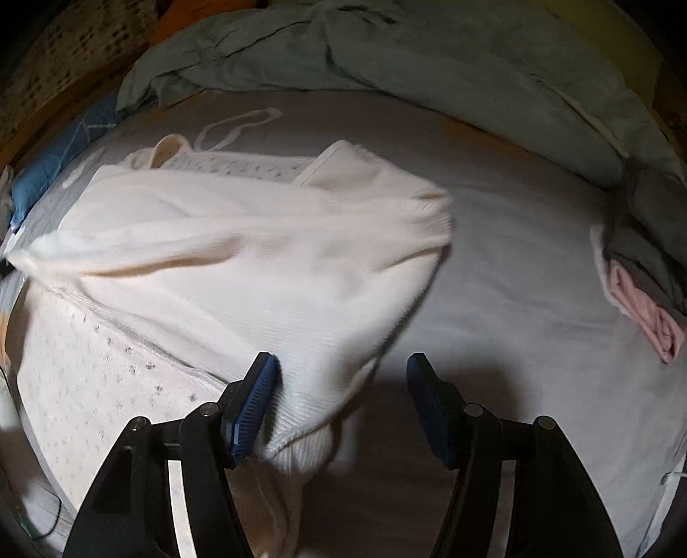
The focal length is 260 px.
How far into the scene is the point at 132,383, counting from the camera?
Close to 10.7 cm.
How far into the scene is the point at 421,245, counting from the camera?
Close to 13.8 cm.
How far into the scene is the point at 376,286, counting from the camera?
Close to 12.8 cm.
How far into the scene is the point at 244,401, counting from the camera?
Close to 7.9 cm.
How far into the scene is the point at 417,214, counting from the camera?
Close to 14.4 cm.
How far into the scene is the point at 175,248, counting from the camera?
Close to 13.7 cm.
